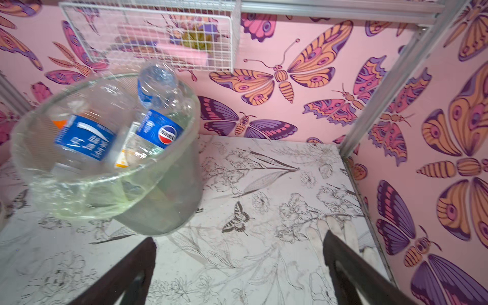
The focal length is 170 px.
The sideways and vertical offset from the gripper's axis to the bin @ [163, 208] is 15.5 centimetres to the left and 16.5 centimetres down.
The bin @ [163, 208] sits 29.9 centimetres from the gripper's fingertips.
